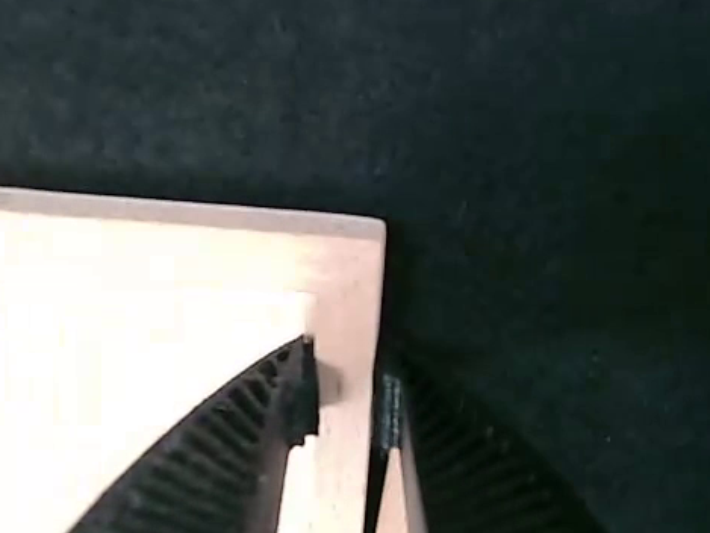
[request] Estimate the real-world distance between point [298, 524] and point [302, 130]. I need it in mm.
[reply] 85
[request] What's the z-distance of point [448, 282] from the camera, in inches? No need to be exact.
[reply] 5
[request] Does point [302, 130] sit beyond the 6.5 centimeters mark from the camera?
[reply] yes
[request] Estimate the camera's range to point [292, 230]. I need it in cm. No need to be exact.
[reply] 11
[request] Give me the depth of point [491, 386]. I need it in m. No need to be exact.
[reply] 0.13
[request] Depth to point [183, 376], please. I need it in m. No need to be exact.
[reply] 0.13
